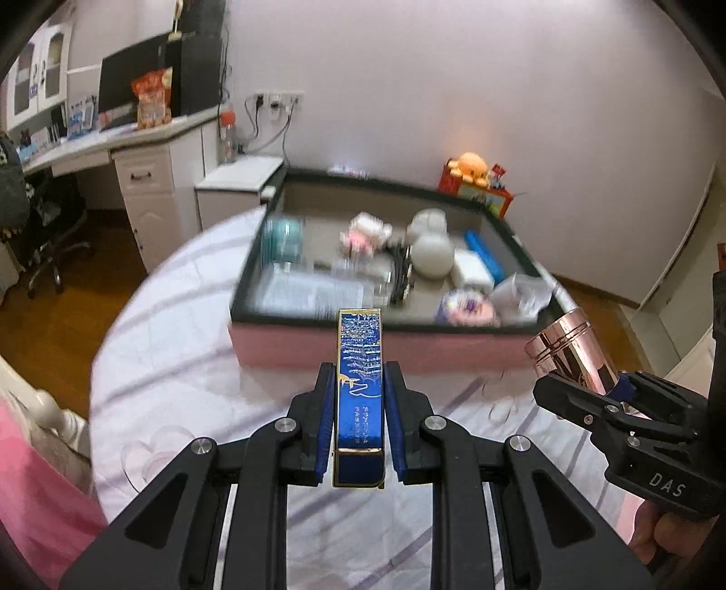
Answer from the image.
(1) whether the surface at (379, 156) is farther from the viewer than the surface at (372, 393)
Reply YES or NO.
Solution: YES
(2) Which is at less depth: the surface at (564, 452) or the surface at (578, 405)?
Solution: the surface at (578, 405)
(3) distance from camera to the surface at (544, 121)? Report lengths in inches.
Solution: 39.5 in
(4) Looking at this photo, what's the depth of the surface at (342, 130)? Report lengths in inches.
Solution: 45.9 in
